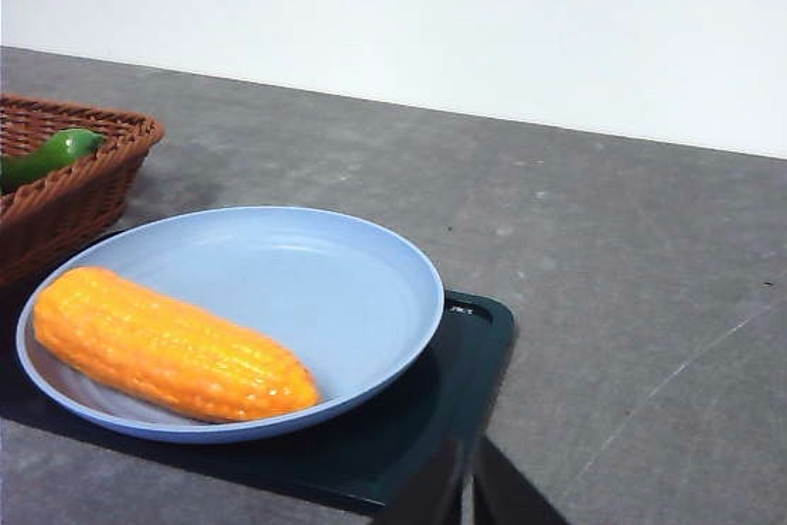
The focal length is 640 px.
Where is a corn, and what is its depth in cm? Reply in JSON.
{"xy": [143, 343], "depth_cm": 26.0}
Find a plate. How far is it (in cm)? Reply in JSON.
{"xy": [326, 282], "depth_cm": 37.4}
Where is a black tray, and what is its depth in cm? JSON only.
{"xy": [350, 463], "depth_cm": 26.8}
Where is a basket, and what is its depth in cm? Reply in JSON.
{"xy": [51, 215], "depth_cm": 35.2}
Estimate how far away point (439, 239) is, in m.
0.449
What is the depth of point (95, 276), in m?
0.282
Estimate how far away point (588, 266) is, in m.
0.432
